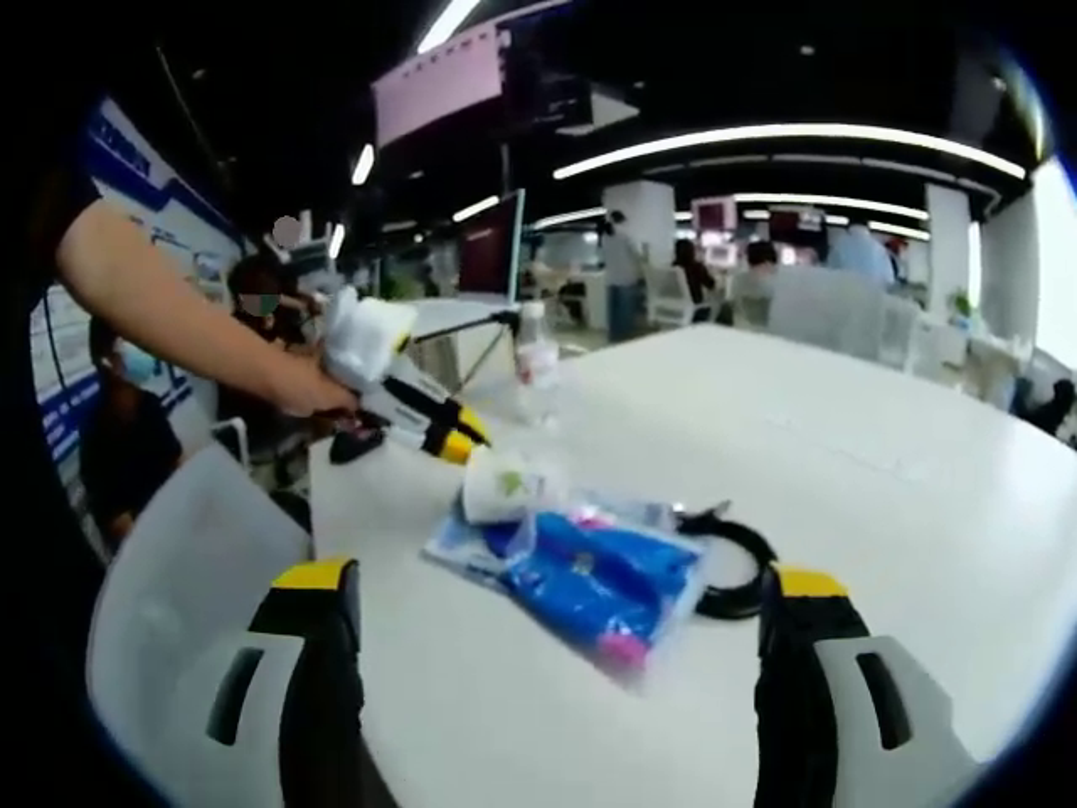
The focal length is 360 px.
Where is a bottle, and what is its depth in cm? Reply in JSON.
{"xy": [535, 345], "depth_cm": 48.8}
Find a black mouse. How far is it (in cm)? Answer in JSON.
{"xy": [349, 446], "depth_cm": 47.5}
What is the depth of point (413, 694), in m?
0.170
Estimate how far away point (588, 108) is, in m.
0.487
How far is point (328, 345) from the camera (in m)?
0.247
